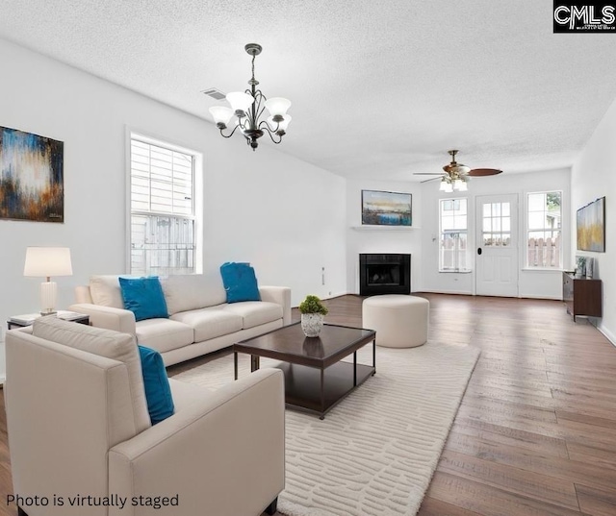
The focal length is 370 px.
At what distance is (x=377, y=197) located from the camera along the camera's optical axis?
8766 mm

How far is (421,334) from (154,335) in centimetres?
269

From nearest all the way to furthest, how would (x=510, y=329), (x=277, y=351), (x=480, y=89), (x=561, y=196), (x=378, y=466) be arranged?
1. (x=378, y=466)
2. (x=277, y=351)
3. (x=480, y=89)
4. (x=510, y=329)
5. (x=561, y=196)

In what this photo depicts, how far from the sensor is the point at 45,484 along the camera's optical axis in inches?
49.9

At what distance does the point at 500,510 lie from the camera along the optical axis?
1.55 metres

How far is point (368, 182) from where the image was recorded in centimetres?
870

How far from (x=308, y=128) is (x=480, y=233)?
5351 mm

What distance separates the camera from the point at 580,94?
13.0ft

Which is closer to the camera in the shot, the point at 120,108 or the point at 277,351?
the point at 277,351

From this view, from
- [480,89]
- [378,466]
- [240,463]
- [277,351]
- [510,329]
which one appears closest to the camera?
[240,463]

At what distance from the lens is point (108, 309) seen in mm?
2900

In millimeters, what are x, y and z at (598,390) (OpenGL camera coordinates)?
(2234, -1022, -2818)

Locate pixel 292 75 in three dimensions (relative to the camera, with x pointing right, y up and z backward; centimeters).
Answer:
(-15, 175, -351)

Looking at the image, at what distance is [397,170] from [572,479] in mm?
6695

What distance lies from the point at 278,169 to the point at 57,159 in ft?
11.3

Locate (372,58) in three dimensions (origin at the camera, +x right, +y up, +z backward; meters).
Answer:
(0.56, 1.75, -3.19)

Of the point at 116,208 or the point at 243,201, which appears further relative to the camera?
the point at 243,201

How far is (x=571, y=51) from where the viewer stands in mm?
3070

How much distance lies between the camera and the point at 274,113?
2947mm

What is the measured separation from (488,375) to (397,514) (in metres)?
2.05

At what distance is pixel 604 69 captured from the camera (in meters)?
3.39

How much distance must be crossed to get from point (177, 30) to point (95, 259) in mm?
2266

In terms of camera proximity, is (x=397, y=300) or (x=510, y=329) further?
(x=510, y=329)
